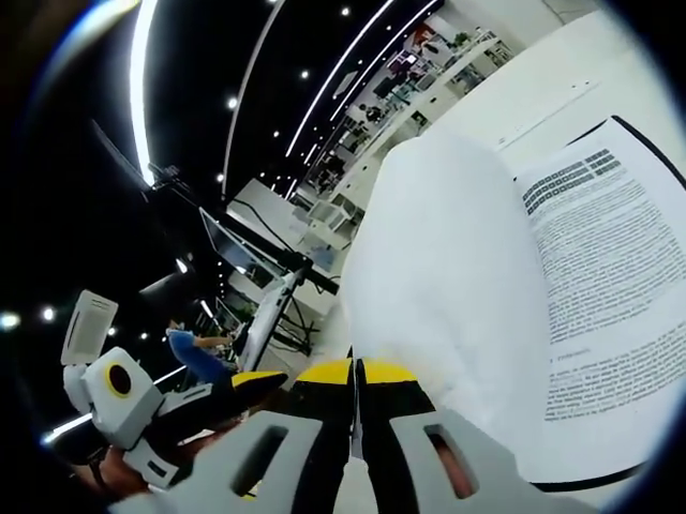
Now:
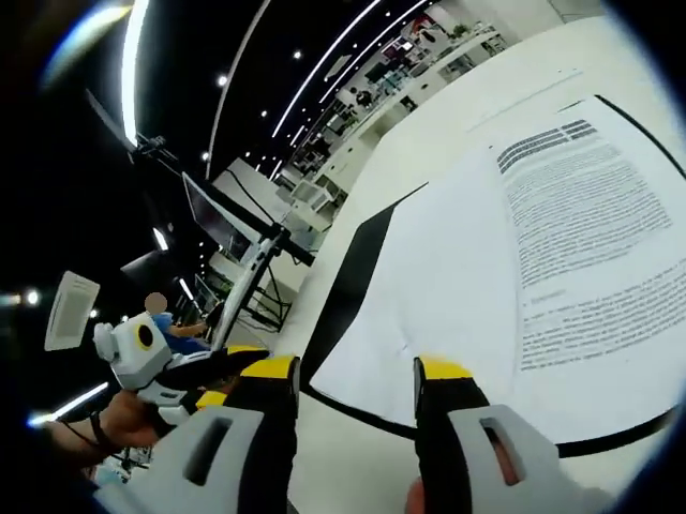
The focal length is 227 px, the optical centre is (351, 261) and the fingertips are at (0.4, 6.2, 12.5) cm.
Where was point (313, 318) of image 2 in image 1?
[341, 350]
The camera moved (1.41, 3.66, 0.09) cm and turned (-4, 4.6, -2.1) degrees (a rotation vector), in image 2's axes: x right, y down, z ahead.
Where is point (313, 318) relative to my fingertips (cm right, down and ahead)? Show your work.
Same point in image 1: (341, 350)
Lens distortion: too large to triangulate
Depth by eye ≈ 37.6 cm
Right of the camera ≈ -6.5 cm
Down from the camera ≈ 9.8 cm
Offset = (right, down, depth) - fingertips = (-6.5, 9.8, 37.6) - (0.4, 6.2, 12.5) = (-6.9, 3.6, 25.1) cm
Between the fingers? no
